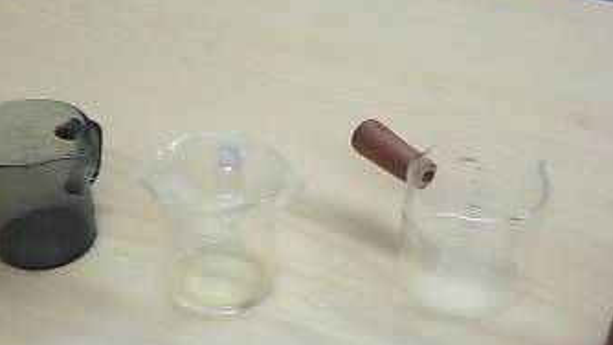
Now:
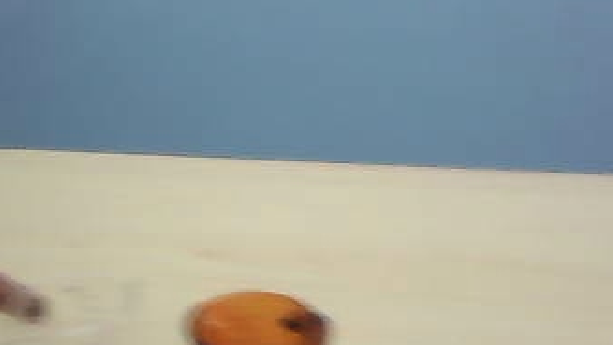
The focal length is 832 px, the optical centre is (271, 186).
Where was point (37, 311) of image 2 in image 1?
[430, 177]
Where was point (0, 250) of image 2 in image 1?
[357, 82]
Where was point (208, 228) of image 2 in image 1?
[583, 90]
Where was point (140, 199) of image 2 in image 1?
[500, 41]
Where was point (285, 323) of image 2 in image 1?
out of view
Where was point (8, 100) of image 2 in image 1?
out of view
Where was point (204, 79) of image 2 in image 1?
out of view
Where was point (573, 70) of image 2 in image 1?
out of view
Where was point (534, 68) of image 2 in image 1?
out of view
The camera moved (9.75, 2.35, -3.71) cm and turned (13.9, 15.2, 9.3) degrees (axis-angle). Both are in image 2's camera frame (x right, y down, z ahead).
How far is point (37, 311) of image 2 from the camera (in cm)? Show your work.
In image 1: (430, 177)
Lens distortion: small
Without the rotation = (430, 177) rotated by (-13.9, -15.2, -9.3) degrees = (221, 373)
Shift in x = 221 - 37 = 184 px
Pixels from centre = 221 - 271 = -50 px
Depth = (focal length · move right - pixels from centre · move ahead) / shift = (832 · 9.75 - (-50) · (-3.71)) / 184 = (8112 - 185.5) / 184 = 7926.5 / 184 = 43.1 cm
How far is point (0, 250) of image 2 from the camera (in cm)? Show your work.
In image 1: (357, 82)
Lens distortion: small
Without the rotation = (357, 82) rotated by (-13.9, -15.2, -9.3) degrees = (133, 291)
Shift in x = 133 - 0 = 133 px
Pixels from centre = 133 - 271 = -138 px
Depth = (focal length · move right - pixels from centre · move ahead) / shift = (832 · 9.75 - (-138) · (-3.71)) / 133 = (8112 - 511.98) / 133 = 7600.02 / 133 = 57.1 cm
